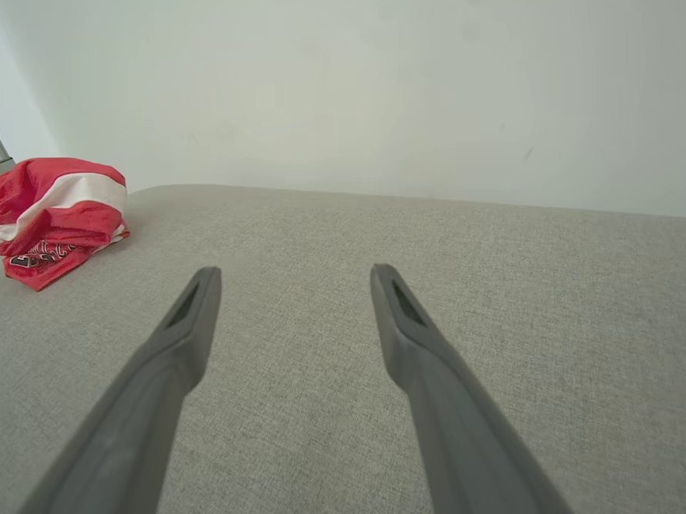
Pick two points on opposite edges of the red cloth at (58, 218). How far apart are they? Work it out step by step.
True span: about 12.1 cm
Opposite edges: (22, 161), (84, 260)
Apparent span = sqrt((84 - 22)^2 + (260 - 161)^2) = 117 px
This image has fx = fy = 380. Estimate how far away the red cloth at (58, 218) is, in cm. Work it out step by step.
Depth = focal length * true span / apparent span = 380 * 12.1 / 117 = 39.3 cm
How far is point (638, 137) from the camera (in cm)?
40.5
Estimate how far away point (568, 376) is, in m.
0.178
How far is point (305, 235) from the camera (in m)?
0.346
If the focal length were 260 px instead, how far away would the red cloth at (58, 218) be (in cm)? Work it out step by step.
Depth = focal length * true span / apparent span = 260 * 12.1 / 117 = 26.9 cm
